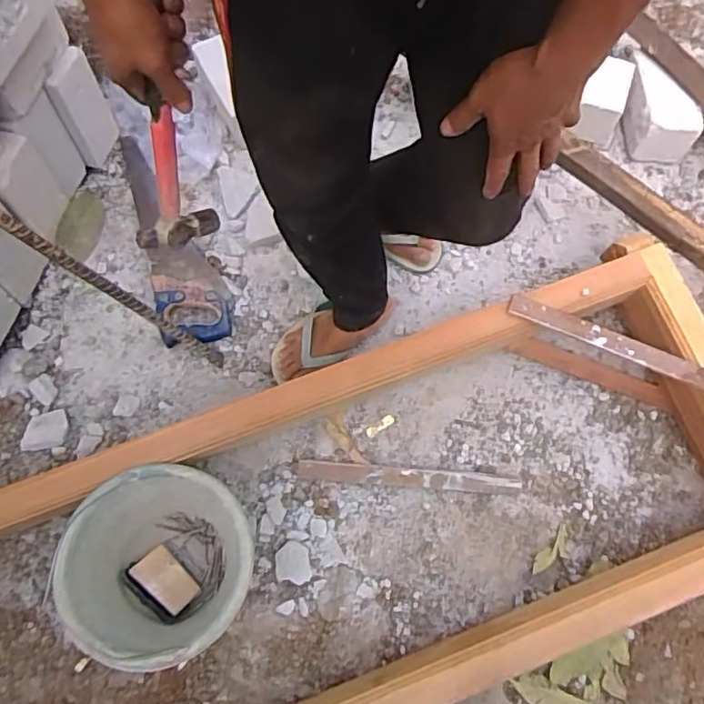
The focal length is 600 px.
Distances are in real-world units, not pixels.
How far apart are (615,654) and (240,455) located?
0.68 m

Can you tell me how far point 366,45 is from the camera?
1.601ft

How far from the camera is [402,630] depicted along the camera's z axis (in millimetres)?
942

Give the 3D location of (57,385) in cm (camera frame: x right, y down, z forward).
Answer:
(-50.3, 5.7, 102.7)

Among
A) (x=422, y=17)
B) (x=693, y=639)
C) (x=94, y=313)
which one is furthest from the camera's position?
(x=94, y=313)

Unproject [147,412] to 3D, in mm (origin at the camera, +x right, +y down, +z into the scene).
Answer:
(-350, 104, 1031)

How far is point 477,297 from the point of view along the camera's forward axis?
1.12m

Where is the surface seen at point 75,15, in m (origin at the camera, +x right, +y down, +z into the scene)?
(-0.606, -0.737, 1.315)

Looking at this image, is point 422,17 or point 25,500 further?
point 25,500

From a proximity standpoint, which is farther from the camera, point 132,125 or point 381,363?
point 132,125

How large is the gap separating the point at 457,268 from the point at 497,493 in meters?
0.42

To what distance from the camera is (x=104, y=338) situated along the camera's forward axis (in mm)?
1075

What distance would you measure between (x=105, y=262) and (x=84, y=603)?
0.60m

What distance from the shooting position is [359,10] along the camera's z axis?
463mm

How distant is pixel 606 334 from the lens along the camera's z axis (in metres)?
0.92

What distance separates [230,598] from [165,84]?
0.62 meters

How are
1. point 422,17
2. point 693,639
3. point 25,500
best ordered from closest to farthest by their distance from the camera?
point 422,17 → point 25,500 → point 693,639

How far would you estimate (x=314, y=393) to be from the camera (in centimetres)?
90.8

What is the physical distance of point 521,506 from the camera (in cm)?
99.7

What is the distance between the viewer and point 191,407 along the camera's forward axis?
104.0cm

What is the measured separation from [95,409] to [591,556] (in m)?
0.86

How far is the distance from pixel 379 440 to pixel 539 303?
0.35 m

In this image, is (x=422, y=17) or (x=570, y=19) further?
(x=422, y=17)
